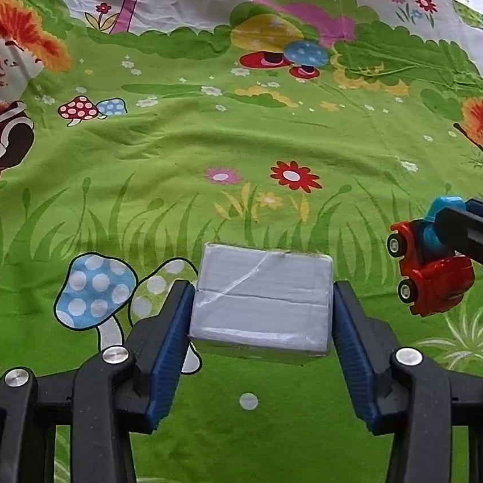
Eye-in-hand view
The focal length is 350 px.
Is the grey taped box @ <263, 302> wider than what fits between fingers that open to 7cm?
A: No
B: Yes
Answer:
A
In the picture, does the path from the grey taped box @ <263, 302> to the bright green cartoon-print cloth @ <209, 145> go down or up?
A: up
B: down
Answer:
A
Camera-relative depth: does the bright green cartoon-print cloth @ <209, 145> move closer or farther to get to the grey taped box @ <263, 302>?
A: farther
B: closer
Answer:
B
